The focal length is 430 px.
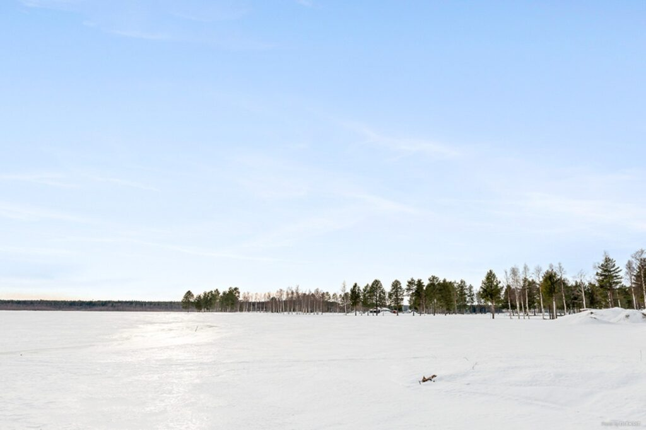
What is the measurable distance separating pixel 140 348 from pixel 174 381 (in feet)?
29.4

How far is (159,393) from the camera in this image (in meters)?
9.98

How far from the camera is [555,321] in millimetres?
58594

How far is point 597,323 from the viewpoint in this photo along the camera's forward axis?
51.0m

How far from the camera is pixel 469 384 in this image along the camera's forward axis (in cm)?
1036

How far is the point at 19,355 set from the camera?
648 inches

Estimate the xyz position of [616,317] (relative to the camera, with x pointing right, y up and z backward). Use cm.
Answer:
(3541, -1236, -5197)

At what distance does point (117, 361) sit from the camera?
14906 mm

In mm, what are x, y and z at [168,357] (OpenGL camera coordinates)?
(-5806, -5333, -16156)

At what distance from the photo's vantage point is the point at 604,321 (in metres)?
52.5

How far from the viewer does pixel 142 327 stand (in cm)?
3497

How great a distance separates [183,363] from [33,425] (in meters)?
7.18

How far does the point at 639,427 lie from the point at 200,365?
11651 millimetres

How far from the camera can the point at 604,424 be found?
7.49 metres

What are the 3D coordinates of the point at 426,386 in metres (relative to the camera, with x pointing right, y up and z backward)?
(2.49, -4.15, -10.40)
